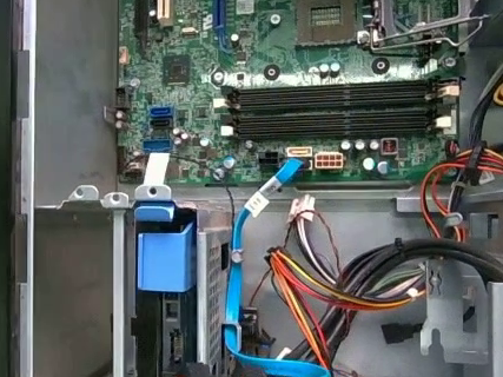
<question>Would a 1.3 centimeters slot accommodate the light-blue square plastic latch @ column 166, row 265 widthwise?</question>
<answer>No</answer>
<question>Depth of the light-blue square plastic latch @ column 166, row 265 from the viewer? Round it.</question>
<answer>About 21 centimeters</answer>
